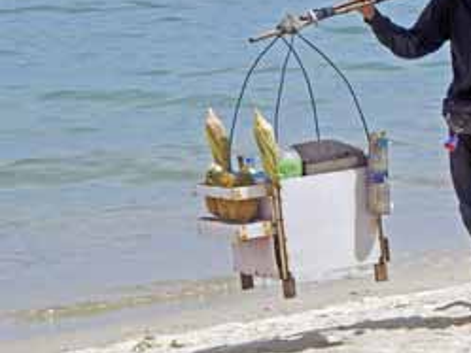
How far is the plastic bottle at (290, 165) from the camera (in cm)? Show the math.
Opposite edges: (289, 148), (289, 178)
Real size ≈ 10.4 cm
Apparent size = 178 - 148 = 30 px
Focal length ≈ 3840 px
Distance = focal length × real size / apparent size = 3840 × 10.4 / 30 = 1331.2 cm
